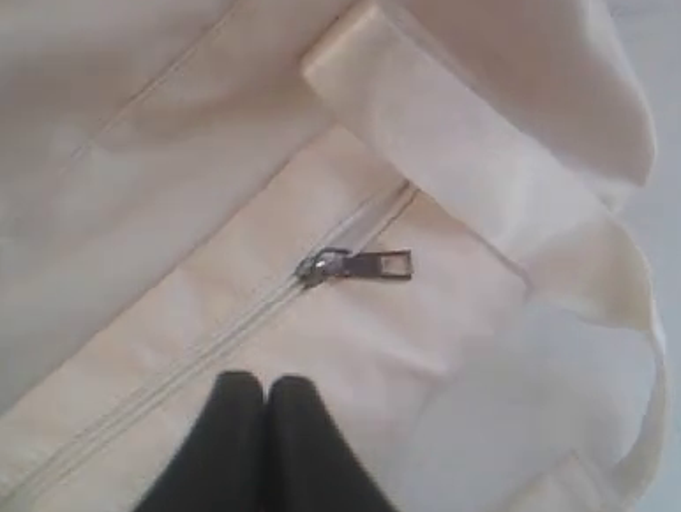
Looking at this photo, what's the depth of the spot at pixel (369,274)? (in cm)
Answer: 32.5 cm
What is the depth value of the spot at pixel (508,225)? (in cm)
Answer: 32.6 cm
Is the spot at pixel (281,489) nearer to the camera than the spot at pixel (417,90), or the other way round?
Answer: The spot at pixel (281,489)
i need the depth for the spot at pixel (563,27)
(in cm)
Answer: 32.6 cm
